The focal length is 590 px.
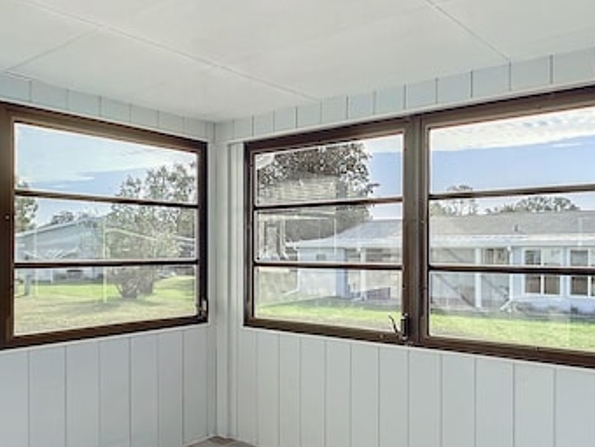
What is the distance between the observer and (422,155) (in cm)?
365

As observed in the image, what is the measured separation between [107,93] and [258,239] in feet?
4.96

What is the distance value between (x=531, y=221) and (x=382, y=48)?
1.26m

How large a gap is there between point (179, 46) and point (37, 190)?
145 centimetres

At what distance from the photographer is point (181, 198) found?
15.4 feet

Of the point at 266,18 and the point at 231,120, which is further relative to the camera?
the point at 231,120

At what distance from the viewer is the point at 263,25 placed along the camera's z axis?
2728 millimetres

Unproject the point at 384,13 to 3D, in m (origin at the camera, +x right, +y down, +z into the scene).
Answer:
(0.38, -0.91, 2.56)

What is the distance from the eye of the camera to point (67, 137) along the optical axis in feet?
13.1

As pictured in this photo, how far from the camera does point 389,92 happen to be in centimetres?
377

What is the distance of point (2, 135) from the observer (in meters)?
3.64

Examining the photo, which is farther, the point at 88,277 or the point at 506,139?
the point at 88,277

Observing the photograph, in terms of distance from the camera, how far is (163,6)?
8.32 feet

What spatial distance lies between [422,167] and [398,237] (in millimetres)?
481

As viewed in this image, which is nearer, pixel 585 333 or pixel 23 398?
pixel 585 333

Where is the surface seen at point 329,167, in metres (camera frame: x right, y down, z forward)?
(0.24, -0.40, 4.23)

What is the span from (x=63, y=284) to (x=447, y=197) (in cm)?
250

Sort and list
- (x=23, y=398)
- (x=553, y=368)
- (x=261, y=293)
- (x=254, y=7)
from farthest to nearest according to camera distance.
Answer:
(x=261, y=293) > (x=23, y=398) > (x=553, y=368) > (x=254, y=7)

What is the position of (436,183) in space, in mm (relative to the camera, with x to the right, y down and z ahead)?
(867, -249, 3599)

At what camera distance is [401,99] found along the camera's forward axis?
3.69 m

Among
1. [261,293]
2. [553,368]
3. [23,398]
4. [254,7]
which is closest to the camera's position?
[254,7]

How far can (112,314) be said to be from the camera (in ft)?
13.8

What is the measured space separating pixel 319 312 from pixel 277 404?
0.77 meters
